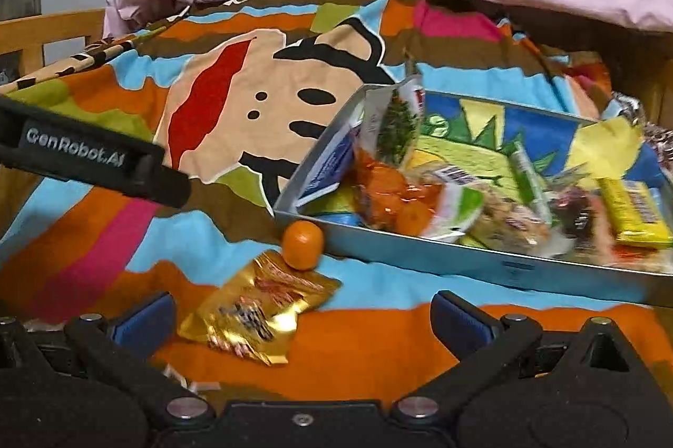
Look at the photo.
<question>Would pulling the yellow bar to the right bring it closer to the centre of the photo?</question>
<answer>no</answer>
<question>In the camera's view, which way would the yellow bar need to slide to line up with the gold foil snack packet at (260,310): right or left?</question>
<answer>left</answer>
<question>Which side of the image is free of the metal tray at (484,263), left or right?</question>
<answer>left</answer>
